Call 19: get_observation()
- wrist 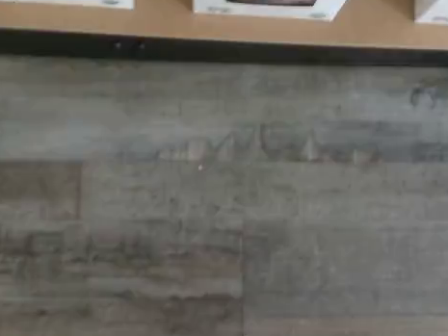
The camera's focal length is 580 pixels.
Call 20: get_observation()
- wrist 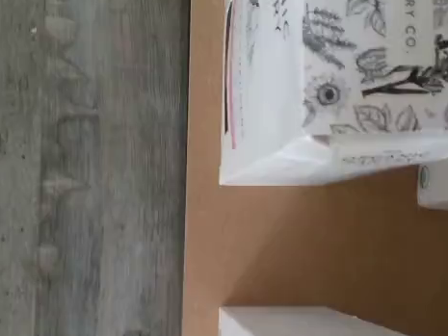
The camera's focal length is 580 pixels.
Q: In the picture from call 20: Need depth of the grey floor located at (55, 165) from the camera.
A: about 400 mm
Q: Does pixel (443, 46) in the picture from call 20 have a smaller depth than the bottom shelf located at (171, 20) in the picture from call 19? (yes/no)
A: yes
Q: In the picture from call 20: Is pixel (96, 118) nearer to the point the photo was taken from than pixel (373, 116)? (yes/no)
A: no
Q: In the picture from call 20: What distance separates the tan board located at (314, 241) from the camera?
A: about 350 mm
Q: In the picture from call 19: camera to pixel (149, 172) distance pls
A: about 541 mm
